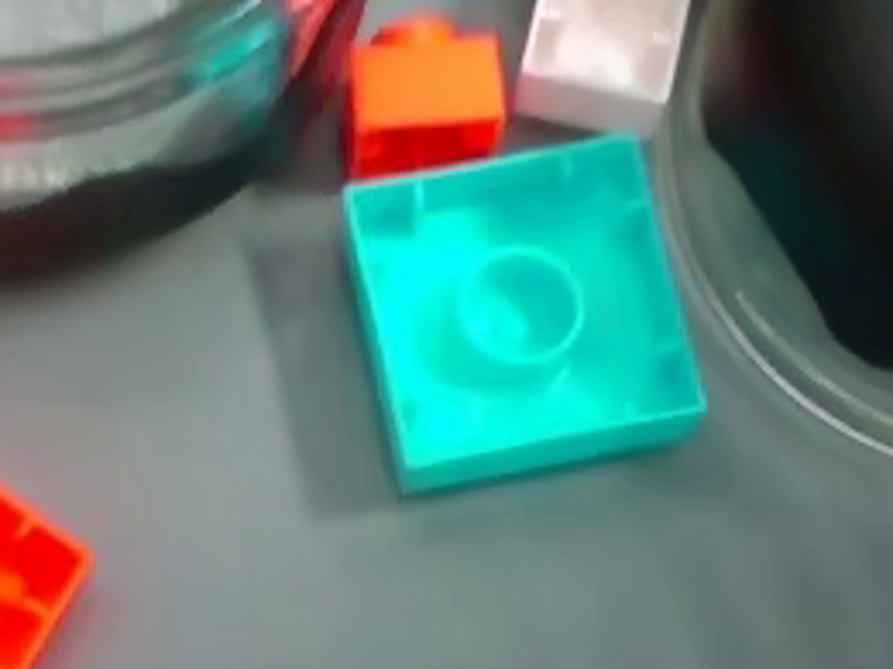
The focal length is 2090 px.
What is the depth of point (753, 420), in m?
0.223
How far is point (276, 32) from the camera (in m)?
0.192
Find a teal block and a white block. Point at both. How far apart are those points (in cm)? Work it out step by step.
Teal block: pixel (523, 327), depth ≈ 21.7 cm
White block: pixel (609, 22), depth ≈ 22.0 cm
Offset across the image ≈ 3.4 cm
Depth offset = 22.0 - 21.7 = 0.3 cm
Distance = √(offset across the image² + depth offset²) = √(3.4² + 0.3²) = 3.4 cm
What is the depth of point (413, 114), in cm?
21.4
